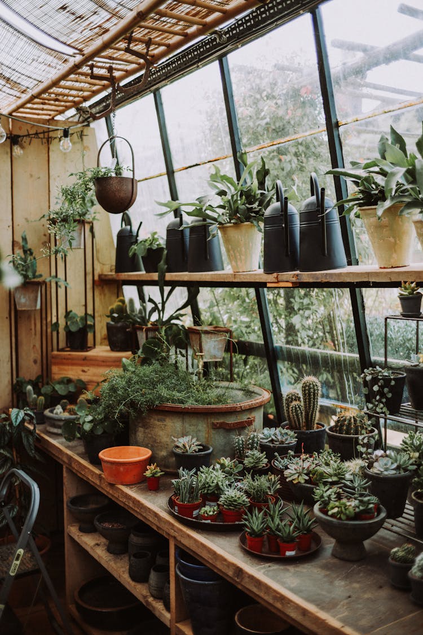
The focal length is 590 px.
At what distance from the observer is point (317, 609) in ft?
5.84

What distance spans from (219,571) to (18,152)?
313 cm

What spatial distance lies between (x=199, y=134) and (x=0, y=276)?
3.64m

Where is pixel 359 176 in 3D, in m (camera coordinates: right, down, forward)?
(0.58, -0.55, 2.28)

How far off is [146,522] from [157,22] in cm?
234

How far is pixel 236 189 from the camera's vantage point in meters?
3.03

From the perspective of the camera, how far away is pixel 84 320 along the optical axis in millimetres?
4531

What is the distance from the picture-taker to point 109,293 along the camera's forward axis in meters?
4.95

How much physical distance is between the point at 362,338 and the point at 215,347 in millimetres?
875

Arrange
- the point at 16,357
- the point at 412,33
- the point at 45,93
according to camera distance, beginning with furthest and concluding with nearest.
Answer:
the point at 16,357 > the point at 45,93 > the point at 412,33

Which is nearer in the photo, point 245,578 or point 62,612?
point 245,578

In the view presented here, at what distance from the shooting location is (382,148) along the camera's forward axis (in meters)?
2.20

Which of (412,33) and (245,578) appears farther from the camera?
(412,33)

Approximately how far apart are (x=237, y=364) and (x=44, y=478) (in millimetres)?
1832

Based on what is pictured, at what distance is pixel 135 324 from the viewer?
4270mm

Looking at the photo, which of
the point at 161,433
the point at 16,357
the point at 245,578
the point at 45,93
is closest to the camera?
the point at 245,578

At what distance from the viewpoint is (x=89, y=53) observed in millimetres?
2889

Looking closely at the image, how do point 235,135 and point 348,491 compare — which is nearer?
point 348,491

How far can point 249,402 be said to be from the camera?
2998 millimetres

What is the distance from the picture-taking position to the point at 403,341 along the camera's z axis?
2.82 m

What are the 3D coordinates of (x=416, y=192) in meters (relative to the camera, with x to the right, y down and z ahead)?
(0.73, -0.44, 2.09)

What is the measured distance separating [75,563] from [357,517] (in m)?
2.21

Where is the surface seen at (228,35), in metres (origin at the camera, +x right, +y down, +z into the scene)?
(0.10, -1.56, 3.24)
